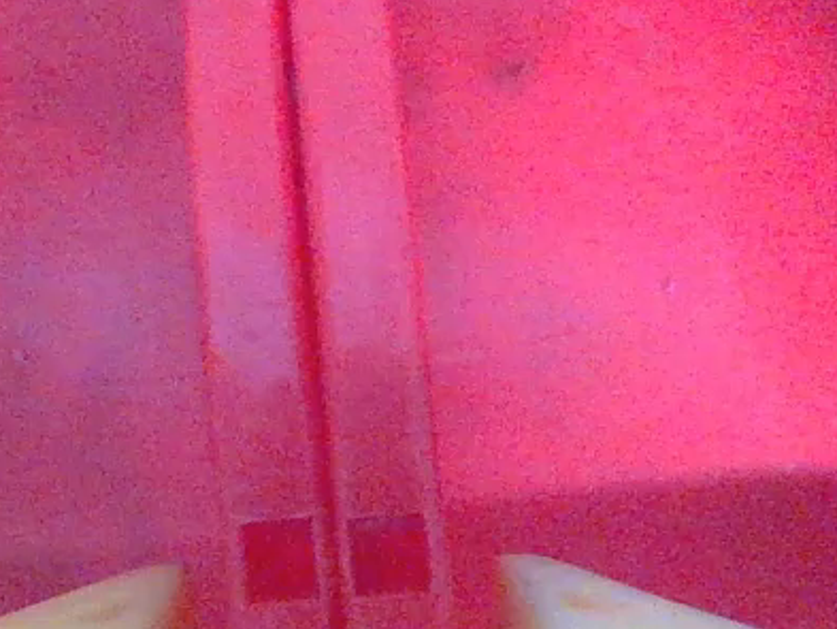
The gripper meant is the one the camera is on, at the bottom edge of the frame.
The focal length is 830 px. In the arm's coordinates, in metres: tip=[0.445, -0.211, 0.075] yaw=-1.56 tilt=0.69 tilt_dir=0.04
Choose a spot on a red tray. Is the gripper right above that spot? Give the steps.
Red tray: pixel (663, 212)
Spot straight below the gripper: (344, 601)
Error right in the picture: about 0.059 m
Error up in the picture: about 0.062 m
Picture right, in the arm's axes = (cos(yaw), sin(yaw)) = (cos(-1.56), sin(-1.56)) = (0.011, -1.000)
Picture up, in the arm's axes = (-sin(yaw), cos(yaw)) = (1.000, 0.011)
Move = error right * picture right + error up * picture up = 0.059 * (0.011, -1.000) + 0.062 * (1.000, 0.011) = (0.063, -0.058) m
Target = tip + move = (0.445, -0.211) + (0.063, -0.058) = (0.508, -0.269) m
Length of the move = sqrt(0.063^2 + (-0.058)^2) = 0.086 m
Lined up (within 0.02 m)? 0.086 >= 0.02, so no
